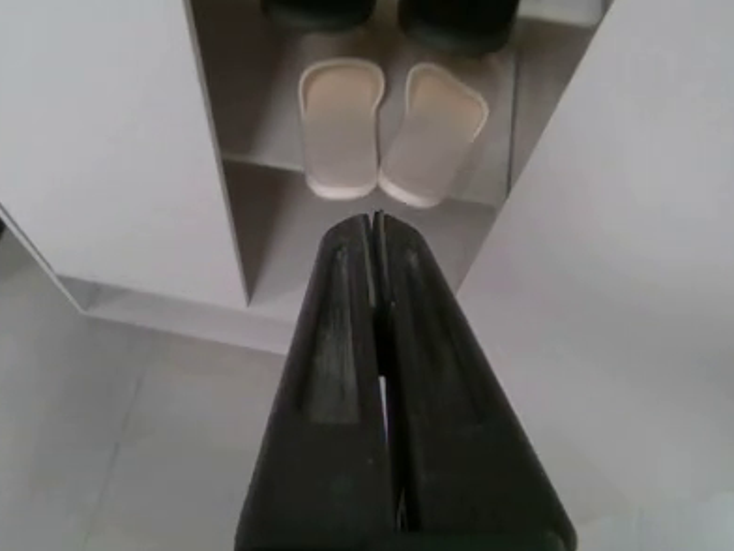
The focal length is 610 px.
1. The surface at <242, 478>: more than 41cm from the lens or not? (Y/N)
Y.
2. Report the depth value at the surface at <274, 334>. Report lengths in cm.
90.1cm.
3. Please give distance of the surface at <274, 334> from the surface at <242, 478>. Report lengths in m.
0.207m.
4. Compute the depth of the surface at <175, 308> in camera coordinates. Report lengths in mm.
900mm.
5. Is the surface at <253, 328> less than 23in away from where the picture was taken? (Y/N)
N.
